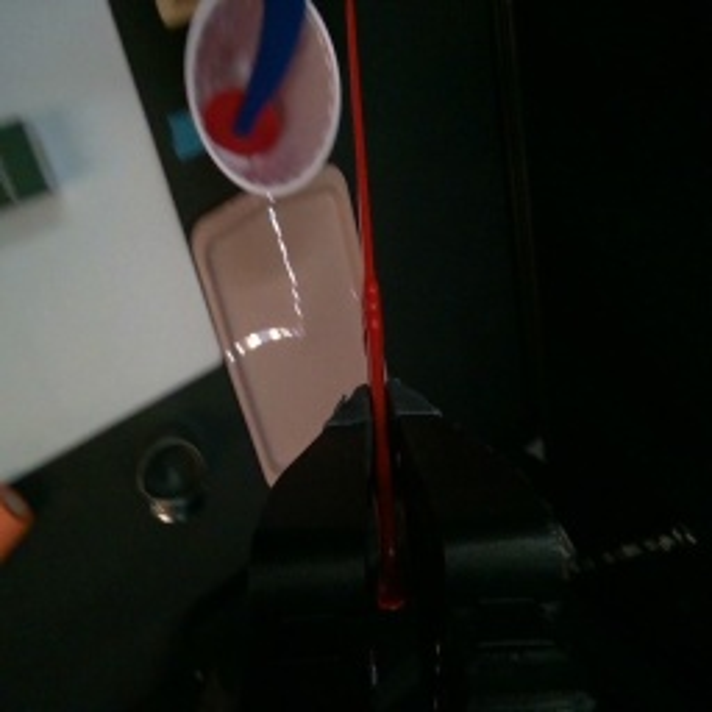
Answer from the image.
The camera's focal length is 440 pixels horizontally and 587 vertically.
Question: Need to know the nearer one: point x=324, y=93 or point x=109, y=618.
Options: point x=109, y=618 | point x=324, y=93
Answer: point x=324, y=93

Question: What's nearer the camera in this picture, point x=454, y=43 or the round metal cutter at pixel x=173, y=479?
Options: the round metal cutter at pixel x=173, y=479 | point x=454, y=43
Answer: the round metal cutter at pixel x=173, y=479

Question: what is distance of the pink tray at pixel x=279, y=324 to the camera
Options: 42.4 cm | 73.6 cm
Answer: 42.4 cm

